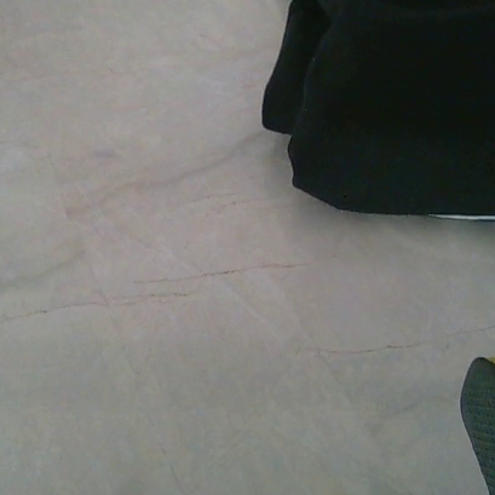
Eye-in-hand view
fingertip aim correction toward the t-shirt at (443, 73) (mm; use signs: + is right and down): +74, -43
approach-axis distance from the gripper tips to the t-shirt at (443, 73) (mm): 96
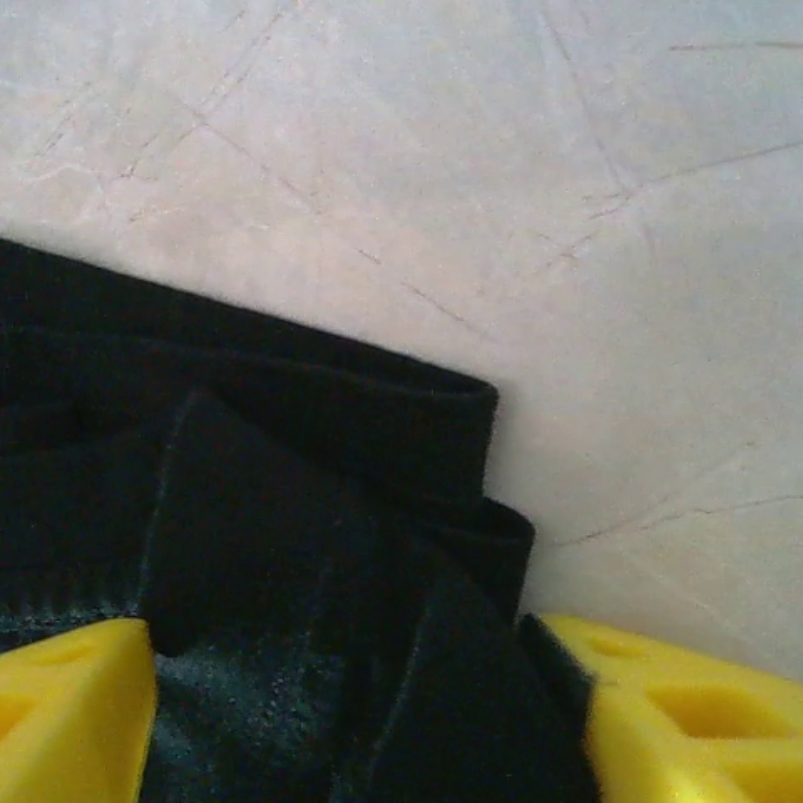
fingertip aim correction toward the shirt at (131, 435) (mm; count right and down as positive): -37, -14
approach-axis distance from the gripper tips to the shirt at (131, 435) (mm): 38
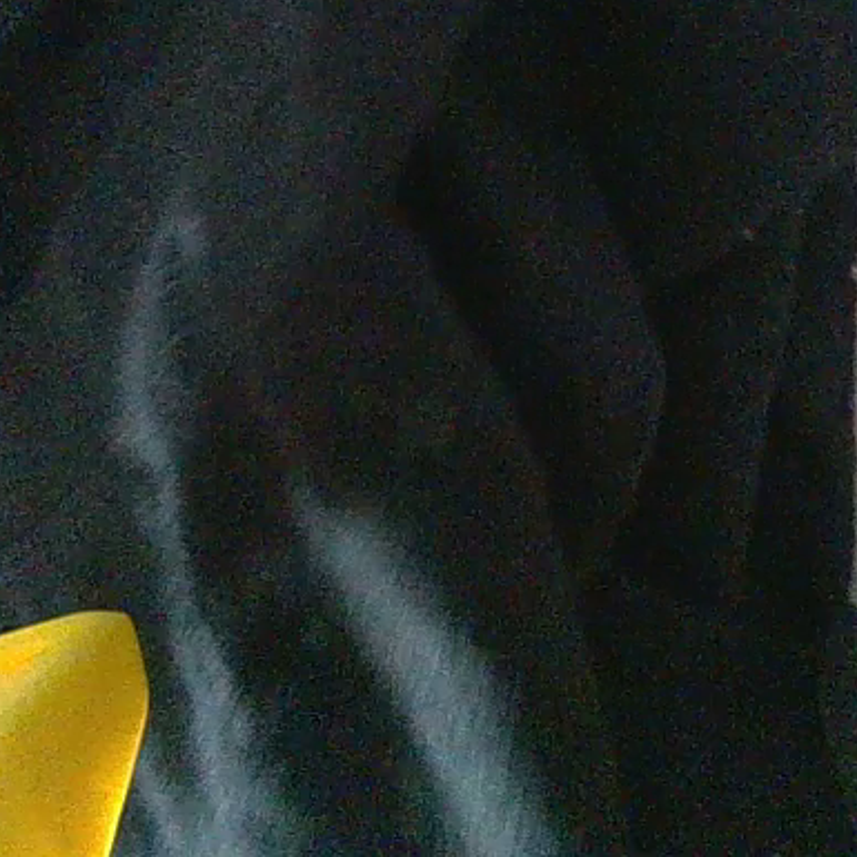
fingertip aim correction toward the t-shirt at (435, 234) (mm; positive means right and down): -5, -42
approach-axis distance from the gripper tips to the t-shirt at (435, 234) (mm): 14
